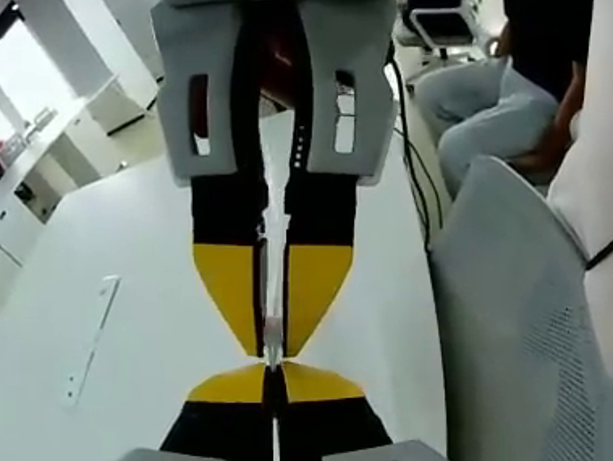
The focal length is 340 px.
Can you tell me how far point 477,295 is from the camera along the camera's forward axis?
1.054 feet

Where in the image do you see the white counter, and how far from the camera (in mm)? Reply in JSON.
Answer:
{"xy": [50, 350], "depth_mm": 550}

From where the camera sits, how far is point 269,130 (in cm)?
77.4

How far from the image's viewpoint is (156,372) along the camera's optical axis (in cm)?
44.6

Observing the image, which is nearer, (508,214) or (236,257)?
(236,257)

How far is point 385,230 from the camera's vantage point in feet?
1.57

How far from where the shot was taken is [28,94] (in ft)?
12.07

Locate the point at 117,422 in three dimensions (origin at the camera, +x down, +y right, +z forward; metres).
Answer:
(0.301, -0.274, 0.401)

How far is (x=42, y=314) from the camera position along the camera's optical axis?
642mm

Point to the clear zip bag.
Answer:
(269, 301)

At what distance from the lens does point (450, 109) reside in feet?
3.12

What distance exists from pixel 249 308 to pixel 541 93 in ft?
3.17

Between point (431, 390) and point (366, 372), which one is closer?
point (431, 390)

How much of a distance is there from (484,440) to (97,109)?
4.56m

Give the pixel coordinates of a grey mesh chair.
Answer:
(519, 350)

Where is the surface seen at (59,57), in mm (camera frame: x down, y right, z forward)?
(-2117, -3022, 3005)

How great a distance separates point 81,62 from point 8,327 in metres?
3.86

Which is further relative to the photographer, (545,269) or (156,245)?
(156,245)

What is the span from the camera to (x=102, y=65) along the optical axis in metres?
3.19

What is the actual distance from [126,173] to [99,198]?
0.390 feet
